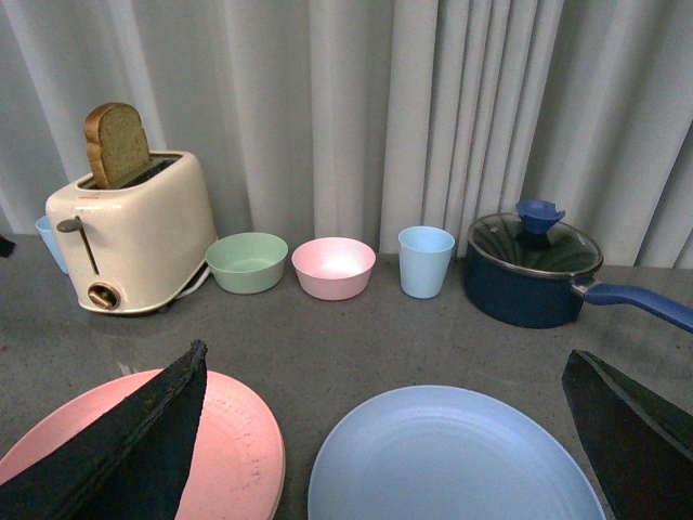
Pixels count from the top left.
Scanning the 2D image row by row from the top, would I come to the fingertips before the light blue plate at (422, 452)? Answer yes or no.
yes
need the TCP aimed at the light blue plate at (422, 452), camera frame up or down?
down
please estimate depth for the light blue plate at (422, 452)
approximately 15.1in
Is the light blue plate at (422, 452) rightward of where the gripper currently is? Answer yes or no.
yes
